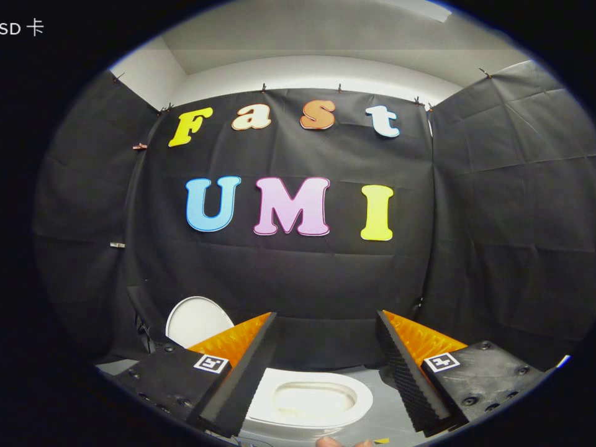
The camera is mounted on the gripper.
point column 495, row 285-point column 193, row 230 closer to camera = point column 495, row 285
sensor-to-point column 329, row 234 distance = 96.8 cm
point column 312, row 211 range from camera = 98.7 cm
point column 495, row 285 → point column 297, row 337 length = 103.7 cm
range to point column 297, row 337 = 95.6 cm
point column 307, row 284 depth estimate = 96.4 cm
point column 297, row 234 depth from viewpoint = 98.7 cm
